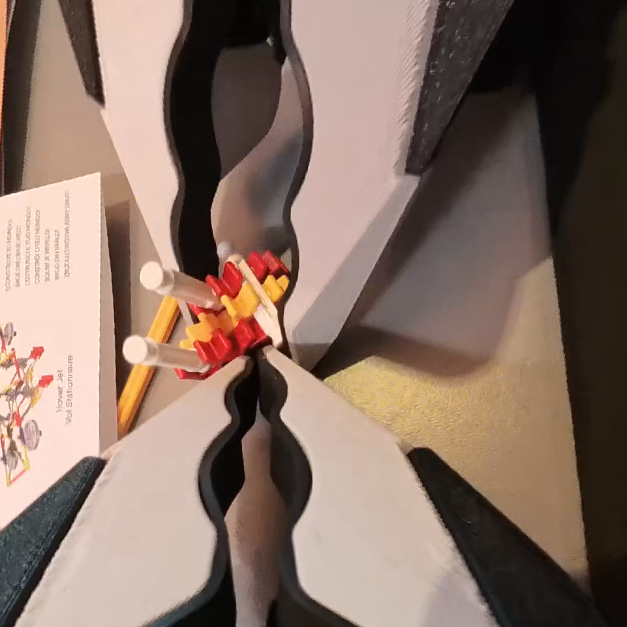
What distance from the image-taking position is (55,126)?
0.677 ft

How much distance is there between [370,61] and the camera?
98 millimetres

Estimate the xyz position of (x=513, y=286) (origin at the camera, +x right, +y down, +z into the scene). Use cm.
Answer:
(5.1, -0.5, 14.4)

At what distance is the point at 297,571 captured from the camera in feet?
0.222

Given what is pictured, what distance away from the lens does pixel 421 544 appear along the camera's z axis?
0.074 meters

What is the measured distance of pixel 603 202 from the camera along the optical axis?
0.130 metres

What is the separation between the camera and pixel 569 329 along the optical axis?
5.21 inches

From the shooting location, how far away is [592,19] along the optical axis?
0.143m

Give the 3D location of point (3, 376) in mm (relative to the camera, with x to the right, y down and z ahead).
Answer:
(-99, 21, 159)

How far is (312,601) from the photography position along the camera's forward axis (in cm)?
6.4

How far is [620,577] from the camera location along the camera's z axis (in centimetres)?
10.7
